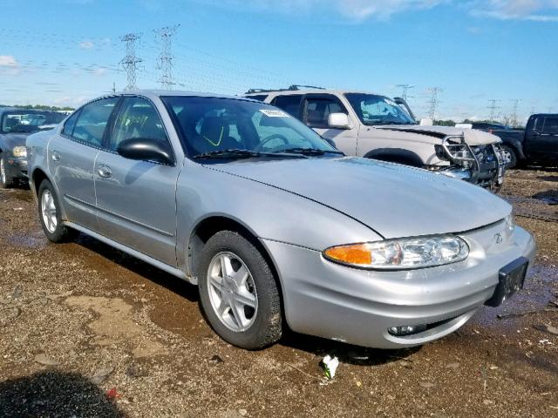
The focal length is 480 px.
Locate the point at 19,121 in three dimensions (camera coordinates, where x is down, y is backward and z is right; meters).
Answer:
(-1.72, -9.37, -5.10)

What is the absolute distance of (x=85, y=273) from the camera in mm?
4117

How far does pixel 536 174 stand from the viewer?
46.0ft

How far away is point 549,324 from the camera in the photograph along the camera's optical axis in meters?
3.36

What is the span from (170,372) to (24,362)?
2.69 feet

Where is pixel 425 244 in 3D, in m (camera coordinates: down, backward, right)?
(0.17, -2.35, 0.72)

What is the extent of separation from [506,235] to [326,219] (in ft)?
4.11

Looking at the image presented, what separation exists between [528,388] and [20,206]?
7.15 metres

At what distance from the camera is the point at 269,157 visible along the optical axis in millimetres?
3363

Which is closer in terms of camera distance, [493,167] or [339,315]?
[339,315]

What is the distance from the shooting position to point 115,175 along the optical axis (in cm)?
364

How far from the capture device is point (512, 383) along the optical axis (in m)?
2.56

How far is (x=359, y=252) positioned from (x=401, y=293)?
0.27m

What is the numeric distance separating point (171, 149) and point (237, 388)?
64.4 inches

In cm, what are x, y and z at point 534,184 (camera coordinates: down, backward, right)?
(-59, -1132, 606)

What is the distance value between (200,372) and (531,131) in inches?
574

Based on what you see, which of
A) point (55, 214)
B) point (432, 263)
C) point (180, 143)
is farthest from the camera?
point (55, 214)

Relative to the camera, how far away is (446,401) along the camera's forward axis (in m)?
2.39

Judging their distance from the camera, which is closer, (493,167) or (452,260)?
(452,260)

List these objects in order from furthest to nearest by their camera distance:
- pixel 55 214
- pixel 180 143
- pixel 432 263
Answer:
pixel 55 214, pixel 180 143, pixel 432 263

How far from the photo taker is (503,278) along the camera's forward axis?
2516mm

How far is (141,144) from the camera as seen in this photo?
312 cm

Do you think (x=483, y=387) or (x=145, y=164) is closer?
(x=483, y=387)
